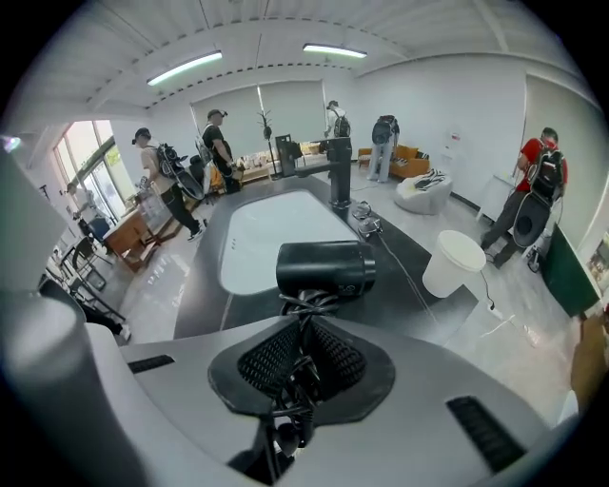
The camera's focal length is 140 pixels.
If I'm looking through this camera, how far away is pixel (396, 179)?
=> 2.60 m
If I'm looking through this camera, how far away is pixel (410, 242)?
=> 0.28 m
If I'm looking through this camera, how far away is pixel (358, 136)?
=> 3.54 m
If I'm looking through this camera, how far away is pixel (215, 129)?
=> 1.43 m
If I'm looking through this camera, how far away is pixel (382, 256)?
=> 0.27 m
